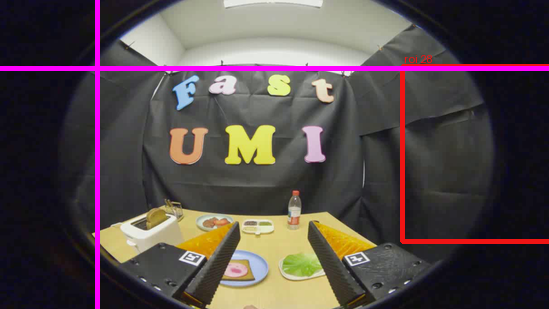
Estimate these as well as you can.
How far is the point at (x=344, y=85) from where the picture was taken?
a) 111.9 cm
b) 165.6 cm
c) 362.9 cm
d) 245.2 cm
a
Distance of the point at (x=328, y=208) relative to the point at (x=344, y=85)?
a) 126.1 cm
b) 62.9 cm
a
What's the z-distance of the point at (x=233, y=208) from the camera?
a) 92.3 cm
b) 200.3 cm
a
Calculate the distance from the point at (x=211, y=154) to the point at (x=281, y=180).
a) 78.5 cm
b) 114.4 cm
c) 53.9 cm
c
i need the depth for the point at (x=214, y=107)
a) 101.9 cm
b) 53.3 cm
a
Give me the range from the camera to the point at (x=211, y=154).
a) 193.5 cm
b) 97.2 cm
b
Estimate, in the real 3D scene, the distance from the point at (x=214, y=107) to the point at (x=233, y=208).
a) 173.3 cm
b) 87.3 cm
b
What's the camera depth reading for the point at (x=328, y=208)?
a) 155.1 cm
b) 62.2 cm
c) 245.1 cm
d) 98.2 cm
d
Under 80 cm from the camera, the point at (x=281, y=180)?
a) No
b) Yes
a
